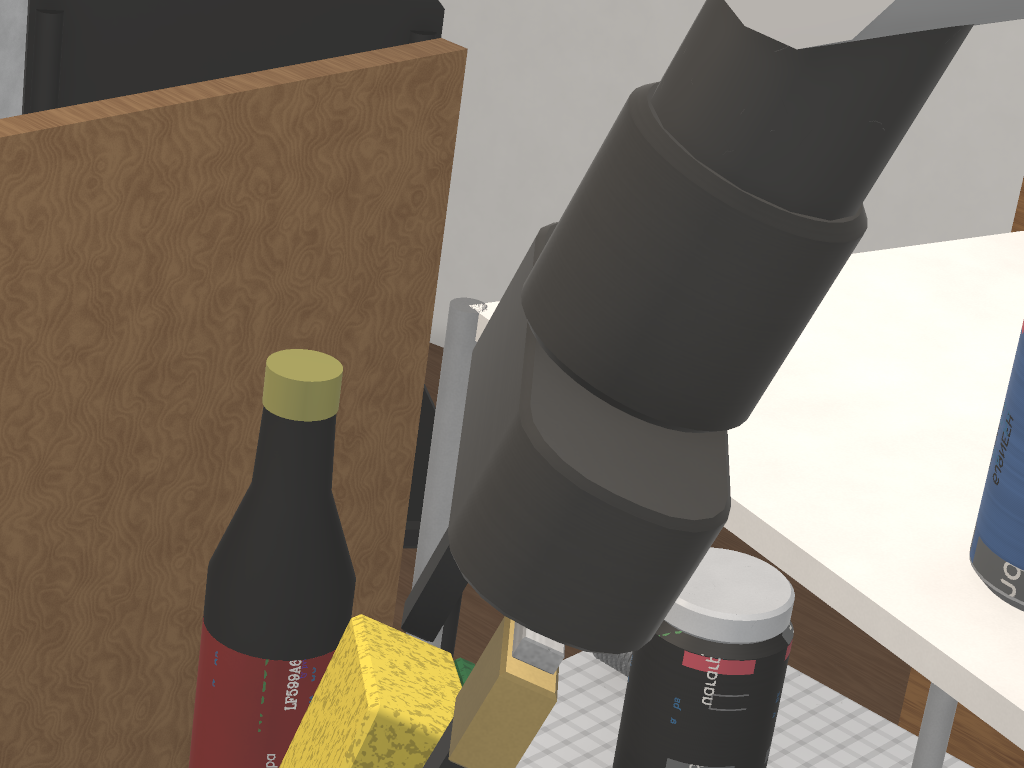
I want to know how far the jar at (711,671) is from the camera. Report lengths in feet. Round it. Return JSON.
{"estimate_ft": 4}
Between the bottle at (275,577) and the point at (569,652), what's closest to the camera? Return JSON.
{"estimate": "bottle at (275,577)"}
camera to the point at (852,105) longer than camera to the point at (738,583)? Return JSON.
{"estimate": false}
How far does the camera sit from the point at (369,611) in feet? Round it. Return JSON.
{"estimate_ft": 5}
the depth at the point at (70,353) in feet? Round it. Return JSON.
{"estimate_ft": 4}
